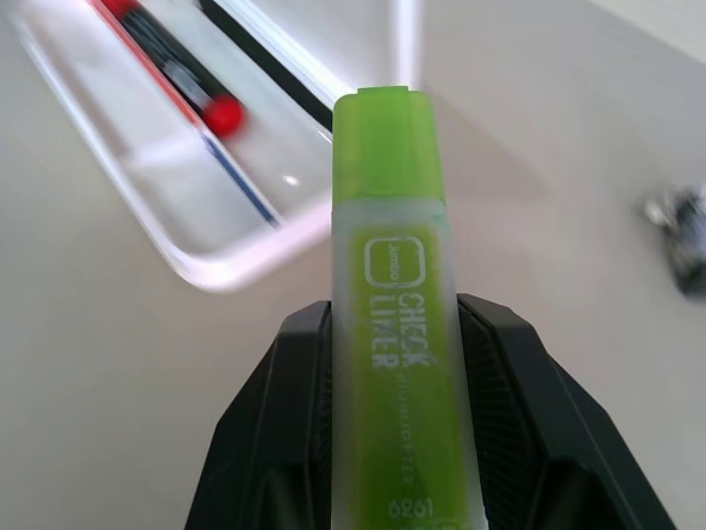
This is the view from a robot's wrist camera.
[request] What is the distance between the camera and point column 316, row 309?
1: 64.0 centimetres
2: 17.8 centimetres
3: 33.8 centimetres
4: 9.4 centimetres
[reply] 4
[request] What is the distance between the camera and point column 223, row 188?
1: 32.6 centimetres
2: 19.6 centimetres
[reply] 2
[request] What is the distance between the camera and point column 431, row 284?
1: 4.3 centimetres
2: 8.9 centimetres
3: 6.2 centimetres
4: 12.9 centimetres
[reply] 2
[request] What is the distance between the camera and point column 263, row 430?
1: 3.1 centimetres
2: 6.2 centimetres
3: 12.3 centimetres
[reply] 2
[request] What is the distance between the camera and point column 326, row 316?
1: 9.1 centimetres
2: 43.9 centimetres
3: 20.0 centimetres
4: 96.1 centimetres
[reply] 1
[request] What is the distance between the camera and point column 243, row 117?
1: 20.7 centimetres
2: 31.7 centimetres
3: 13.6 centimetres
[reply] 1
